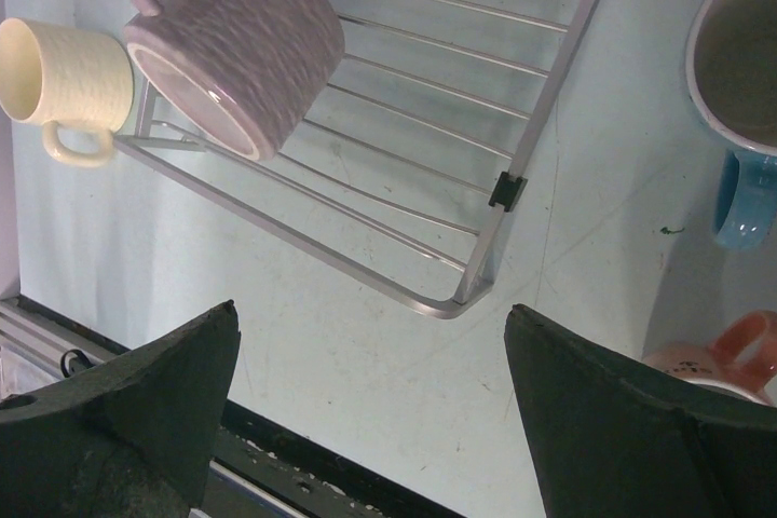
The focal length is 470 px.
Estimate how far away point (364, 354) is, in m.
0.391
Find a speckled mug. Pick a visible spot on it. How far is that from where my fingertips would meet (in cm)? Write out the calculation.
Where the fingertips would meet: pixel (371, 312), depth ≈ 14.9 cm
Speckled mug: pixel (236, 58), depth ≈ 23.2 cm
Ahead = object depth - fingertip depth = 23.2 - 14.9 = 8.3 cm
Right of the fingertips ≈ -6.8 cm
Down from the fingertips ≈ -11.7 cm
Straight-line distance = √(ahead² + right² + down²) = √(8.3² + (-6.8)² + (-11.7)²) = 15.9 cm
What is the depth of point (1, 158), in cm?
66.2
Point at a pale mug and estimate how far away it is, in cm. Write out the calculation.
Location: (62, 78)
Edges: (47, 151), (70, 28)
Span in the image = √((70 - 47)² + (151 - 28)²) = 125 px
Real span ≈ 11.6 cm
Distance = focal length · real span / span in the image = 470 · 11.6 / 125 = 43.6 cm
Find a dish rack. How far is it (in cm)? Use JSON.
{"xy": [290, 173], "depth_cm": 39.7}
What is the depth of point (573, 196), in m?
0.295
